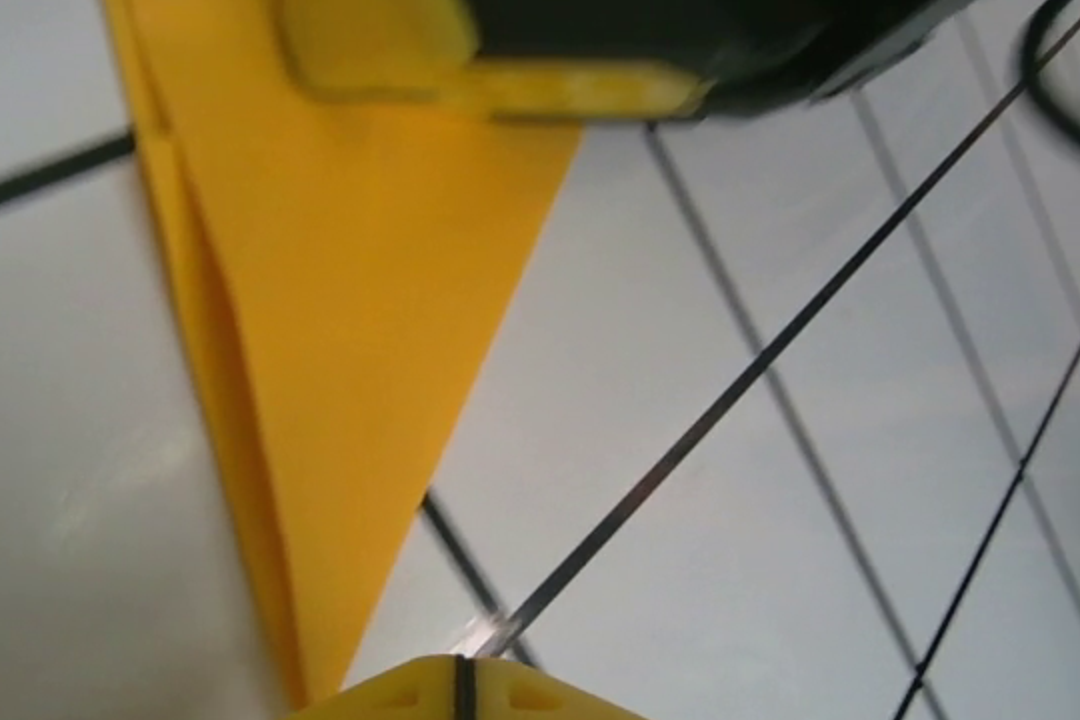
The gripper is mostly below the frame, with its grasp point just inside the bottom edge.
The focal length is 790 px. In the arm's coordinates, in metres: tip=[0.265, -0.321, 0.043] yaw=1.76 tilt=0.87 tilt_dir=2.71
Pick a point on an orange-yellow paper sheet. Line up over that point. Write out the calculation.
Orange-yellow paper sheet: pixel (349, 245)
Where the gripper would land: (338, 671)
Offset right in the picture ≈ -0.001 m
Offset up in the picture ≈ 0.069 m
Picture right, in the arm's axes = (cos(yaw), sin(yaw)) = (cos(1.76), sin(1.76)) = (-0.188, 0.982)
Picture up, in the arm's axes = (-sin(yaw), cos(yaw)) = (-0.982, -0.188)
Move = offset right · picture right + offset up · picture up = -0.001 · (-0.188, 0.982) + 0.069 · (-0.982, -0.188) = (-0.068, -0.014) m
Goal = tip + move = (0.265, -0.321) + (-0.068, -0.014) = (0.197, -0.335) m
Length of the move = √((-0.068)² + (-0.014)²) = 0.069 m
Lined up to begin with (within 0.02 m)? 0.069 ≥ 0.02, so no
